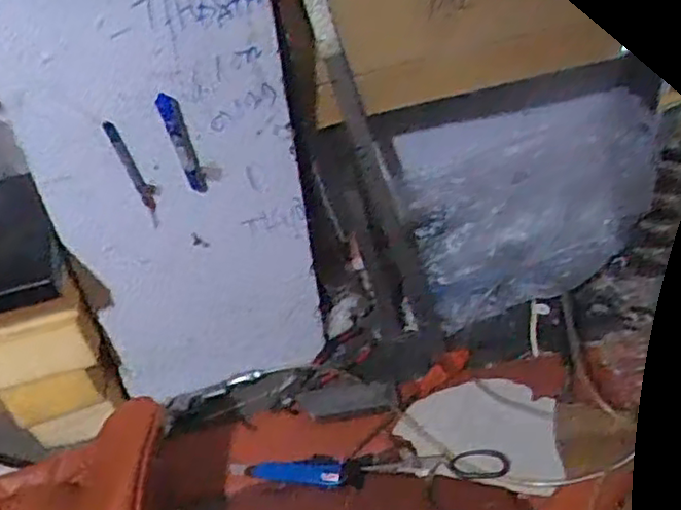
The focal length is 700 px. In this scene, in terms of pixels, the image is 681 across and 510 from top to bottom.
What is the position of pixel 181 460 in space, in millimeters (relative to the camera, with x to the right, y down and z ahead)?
(-225, 291, 990)

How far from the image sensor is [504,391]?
3.369ft

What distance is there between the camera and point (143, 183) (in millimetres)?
868

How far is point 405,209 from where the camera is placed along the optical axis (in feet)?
3.77

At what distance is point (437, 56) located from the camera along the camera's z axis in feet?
3.10

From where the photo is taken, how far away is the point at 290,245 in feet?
3.20

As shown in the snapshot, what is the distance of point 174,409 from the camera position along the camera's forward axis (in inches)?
41.68

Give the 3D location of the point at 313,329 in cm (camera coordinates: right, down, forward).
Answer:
(-4.2, 11.6, 108.7)

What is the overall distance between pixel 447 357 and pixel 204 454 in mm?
389

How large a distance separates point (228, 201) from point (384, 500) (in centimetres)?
44.4

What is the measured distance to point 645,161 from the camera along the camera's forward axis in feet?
3.51

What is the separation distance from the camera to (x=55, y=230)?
2.916 ft

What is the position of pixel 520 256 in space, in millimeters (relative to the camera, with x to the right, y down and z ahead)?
(288, 2, 1119)

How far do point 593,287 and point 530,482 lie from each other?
357 millimetres

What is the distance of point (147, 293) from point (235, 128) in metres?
0.28

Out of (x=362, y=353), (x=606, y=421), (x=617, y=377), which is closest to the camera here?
(x=606, y=421)

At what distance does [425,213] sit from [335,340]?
0.26m

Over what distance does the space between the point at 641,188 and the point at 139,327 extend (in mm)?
792

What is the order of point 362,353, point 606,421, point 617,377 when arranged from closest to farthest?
point 606,421 → point 617,377 → point 362,353

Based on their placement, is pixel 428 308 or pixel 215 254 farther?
pixel 428 308

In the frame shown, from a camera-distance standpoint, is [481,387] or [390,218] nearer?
[481,387]

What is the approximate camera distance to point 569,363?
1.06m

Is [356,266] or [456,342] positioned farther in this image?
[356,266]
